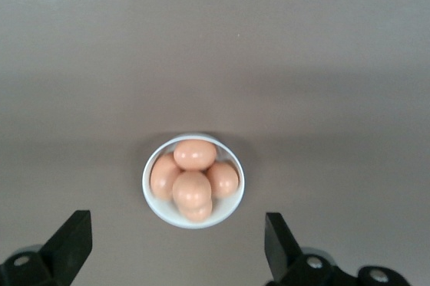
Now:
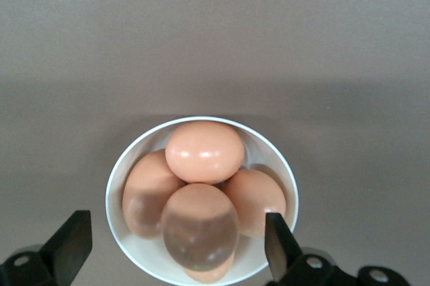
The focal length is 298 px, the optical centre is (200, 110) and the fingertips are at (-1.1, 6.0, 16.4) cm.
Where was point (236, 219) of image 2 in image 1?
[211, 188]
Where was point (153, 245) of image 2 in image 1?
[167, 204]
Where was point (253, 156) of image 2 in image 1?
[223, 154]
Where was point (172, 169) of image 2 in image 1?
[177, 163]
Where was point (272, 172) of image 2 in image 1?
[232, 164]
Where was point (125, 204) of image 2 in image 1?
[152, 182]
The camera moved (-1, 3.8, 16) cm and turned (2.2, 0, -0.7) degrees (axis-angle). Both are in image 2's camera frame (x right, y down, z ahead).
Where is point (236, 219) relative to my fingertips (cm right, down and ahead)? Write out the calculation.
Same point in image 1: (211, 188)
Lens distortion: small
With the camera's turn undone = (211, 188) rotated by (-2.2, 0, 0.7) degrees = (210, 200)
Parallax in x = 210 - 236 = -26 px
Pixels from centre = 210 - 200 = 10 px
Depth = (focal length * move right - pixels from centre * move ahead) / parallax = (298 * (-1) - 10 * 16) / (-26) = (-298 - 160) / (-26) = -458 / (-26) = 17.6 cm
Right of the camera = (x - centre x) * depth / focal length = (236 - 200) * 17.6 / 298 = 2.1 cm
Down from the camera = (y - centre y) * depth / focal length = (219 - 110) * 17.6 / 298 = 6.4 cm
From the fingertips = (right, down, depth) - fingertips = (2.1, 6.4, 17.6) - (-1.1, 6.0, 16.4) = (3.2, 0.4, 1.2) cm
Between the fingers? maybe
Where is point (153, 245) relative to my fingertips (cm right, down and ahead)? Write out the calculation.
Same point in image 1: (167, 204)
Lens distortion: small
With the camera's turn undone = (167, 204) rotated by (-2.2, 0, 0.7) degrees = (165, 216)
Parallax in y = 216 - 245 = -29 px
Pixels from centre = 216 - 110 = 106 px
Depth = (focal length * move down - pixels from centre * move ahead) / parallax = (298 * 3.8 - 106 * 16) / (-29) = (1132.4 - 1696) / (-29) = -563.6 / (-29) = 19.4 cm
Right of the camera = (x - centre x) * depth / focal length = (153 - 200) * 19.4 / 298 = -3.1 cm
Down from the camera = (y - centre y) * depth / focal length = (245 - 110) * 19.4 / 298 = 8.8 cm
From the fingertips = (right, down, depth) - fingertips = (-3.1, 8.8, 19.4) - (-1.1, 6.0, 16.4) = (-2.0, 2.8, 3.0) cm
Between the fingers? no
